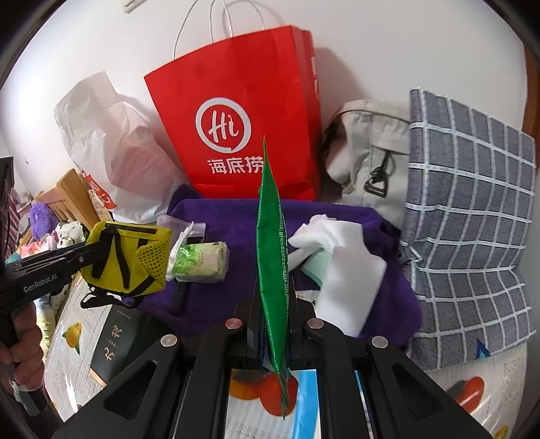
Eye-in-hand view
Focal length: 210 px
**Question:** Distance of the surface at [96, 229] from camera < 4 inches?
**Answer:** no

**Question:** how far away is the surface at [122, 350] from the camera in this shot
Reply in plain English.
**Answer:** Depth: 6.1 inches.

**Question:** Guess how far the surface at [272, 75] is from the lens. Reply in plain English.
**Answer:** Its depth is about 7.3 inches.

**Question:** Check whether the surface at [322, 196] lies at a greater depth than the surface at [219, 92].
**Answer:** yes

